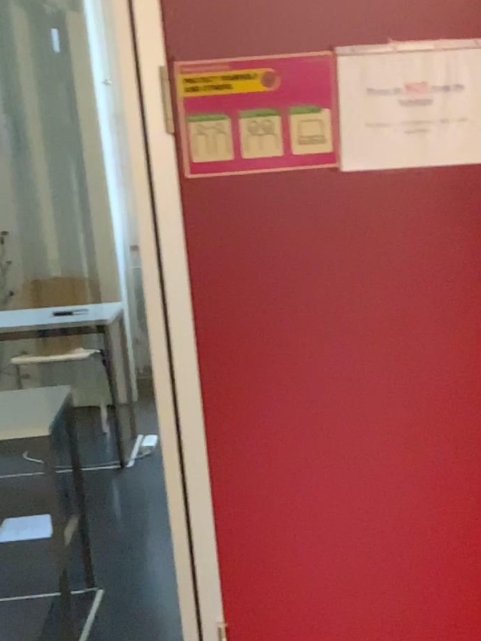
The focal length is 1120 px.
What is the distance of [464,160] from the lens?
2.19 m

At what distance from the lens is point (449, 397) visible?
2259 millimetres

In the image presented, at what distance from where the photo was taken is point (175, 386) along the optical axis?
7.36ft

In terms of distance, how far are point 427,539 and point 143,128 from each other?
101 centimetres

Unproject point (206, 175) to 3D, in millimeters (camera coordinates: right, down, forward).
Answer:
(-64, -276, 2185)

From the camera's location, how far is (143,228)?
221 centimetres

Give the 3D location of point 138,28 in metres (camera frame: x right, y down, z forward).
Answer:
(-0.19, -0.54, 2.13)

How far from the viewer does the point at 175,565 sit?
2.29 m

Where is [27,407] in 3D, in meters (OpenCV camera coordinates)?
(-0.66, 0.27, 3.52)

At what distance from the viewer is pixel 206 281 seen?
87.4 inches

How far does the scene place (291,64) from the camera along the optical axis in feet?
7.05

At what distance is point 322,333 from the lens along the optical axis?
88.0 inches

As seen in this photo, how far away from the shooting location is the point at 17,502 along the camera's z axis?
3.48 metres
